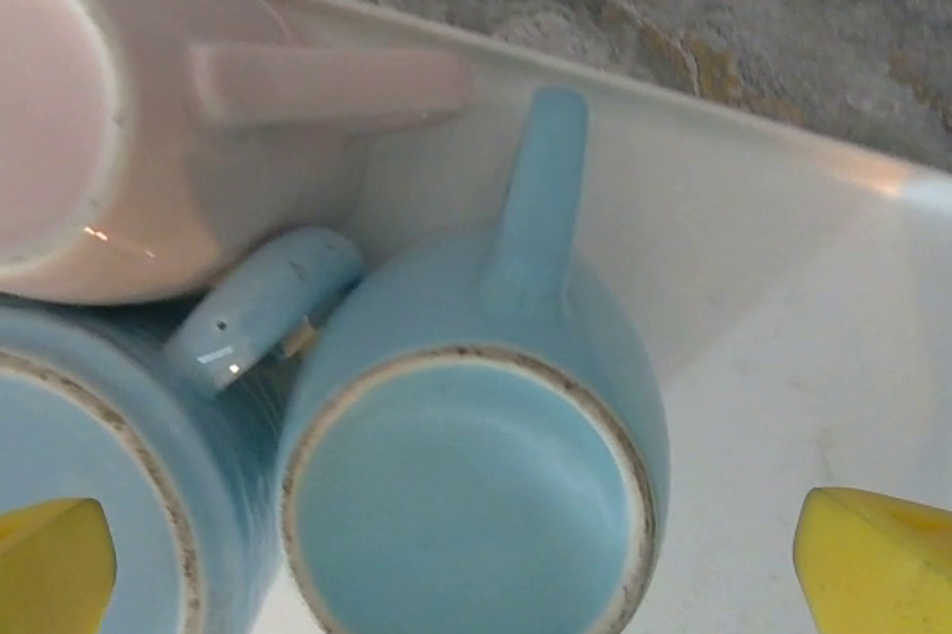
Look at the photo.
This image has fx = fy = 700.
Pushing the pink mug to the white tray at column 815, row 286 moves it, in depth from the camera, farther
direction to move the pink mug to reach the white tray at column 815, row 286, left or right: right
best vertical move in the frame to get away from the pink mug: down
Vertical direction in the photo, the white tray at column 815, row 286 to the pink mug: up.
